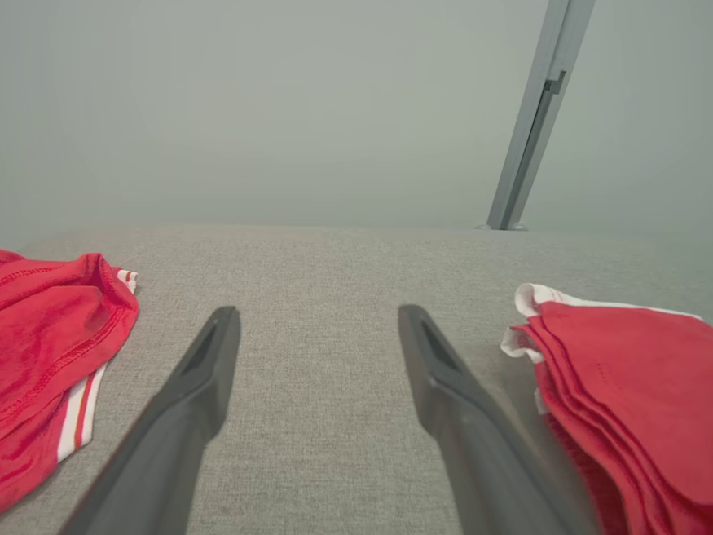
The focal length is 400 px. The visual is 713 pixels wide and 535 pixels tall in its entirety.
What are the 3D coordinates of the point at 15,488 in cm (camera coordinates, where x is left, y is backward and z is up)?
(15.5, -16.0, -10.0)

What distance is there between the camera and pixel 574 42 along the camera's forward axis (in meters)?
0.633

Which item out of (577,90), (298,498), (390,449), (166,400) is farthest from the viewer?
(577,90)

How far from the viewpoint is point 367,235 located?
43.9 cm

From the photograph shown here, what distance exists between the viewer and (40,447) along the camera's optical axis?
0.595 ft

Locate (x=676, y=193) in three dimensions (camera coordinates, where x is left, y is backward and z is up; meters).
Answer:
(-0.595, -0.774, 0.137)

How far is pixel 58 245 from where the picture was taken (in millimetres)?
385

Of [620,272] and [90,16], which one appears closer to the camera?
[620,272]

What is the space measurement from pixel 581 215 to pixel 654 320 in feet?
2.094

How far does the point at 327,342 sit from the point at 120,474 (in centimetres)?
21.0

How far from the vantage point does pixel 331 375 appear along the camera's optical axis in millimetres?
241

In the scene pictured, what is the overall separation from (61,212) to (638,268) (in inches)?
34.51

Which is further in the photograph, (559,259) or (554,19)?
(554,19)

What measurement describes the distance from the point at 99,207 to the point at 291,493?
716mm

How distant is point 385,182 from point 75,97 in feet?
1.709

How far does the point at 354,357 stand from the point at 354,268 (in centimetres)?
11.4

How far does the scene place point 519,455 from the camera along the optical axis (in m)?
0.064

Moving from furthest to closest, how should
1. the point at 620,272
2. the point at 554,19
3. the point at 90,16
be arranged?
1. the point at 554,19
2. the point at 90,16
3. the point at 620,272

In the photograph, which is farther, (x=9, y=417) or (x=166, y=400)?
(x=9, y=417)

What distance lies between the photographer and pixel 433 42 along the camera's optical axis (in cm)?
61.2

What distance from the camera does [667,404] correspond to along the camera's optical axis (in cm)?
17.9

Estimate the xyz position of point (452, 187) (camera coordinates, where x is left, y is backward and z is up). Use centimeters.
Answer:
(-17.0, -73.5, 14.1)

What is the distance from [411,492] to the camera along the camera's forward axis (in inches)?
7.26
